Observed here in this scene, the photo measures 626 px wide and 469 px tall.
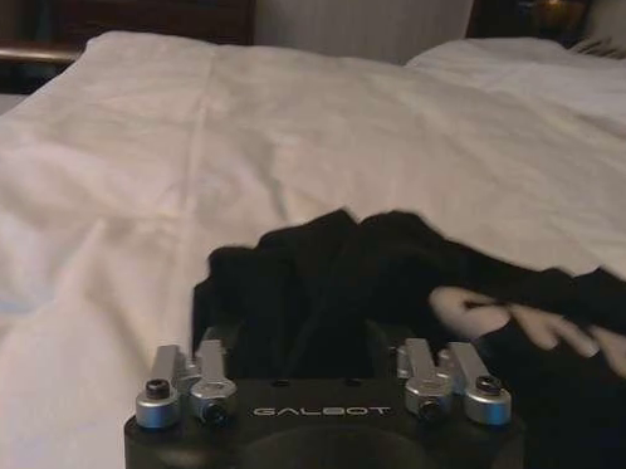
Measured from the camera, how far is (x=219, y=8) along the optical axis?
2676 mm

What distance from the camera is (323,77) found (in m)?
1.090

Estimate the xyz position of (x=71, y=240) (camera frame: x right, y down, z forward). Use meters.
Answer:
(-0.182, 0.005, 0.360)

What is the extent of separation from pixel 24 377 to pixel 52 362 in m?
0.015

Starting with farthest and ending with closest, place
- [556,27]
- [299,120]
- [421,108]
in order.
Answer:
[556,27], [421,108], [299,120]

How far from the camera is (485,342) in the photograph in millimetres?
241

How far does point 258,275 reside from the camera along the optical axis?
257 millimetres

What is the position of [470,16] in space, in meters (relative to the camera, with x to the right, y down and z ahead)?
(1.056, -1.463, 3.357)

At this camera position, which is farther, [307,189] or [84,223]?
[307,189]

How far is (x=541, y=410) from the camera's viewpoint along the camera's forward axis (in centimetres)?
23.1

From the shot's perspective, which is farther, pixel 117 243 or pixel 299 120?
pixel 299 120

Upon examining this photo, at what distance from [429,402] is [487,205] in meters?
0.459

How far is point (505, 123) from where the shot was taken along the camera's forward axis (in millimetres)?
852

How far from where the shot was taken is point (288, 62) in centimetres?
122.0

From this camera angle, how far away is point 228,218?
0.427 metres

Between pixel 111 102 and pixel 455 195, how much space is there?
0.525m

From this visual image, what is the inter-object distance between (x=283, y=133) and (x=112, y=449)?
0.510m
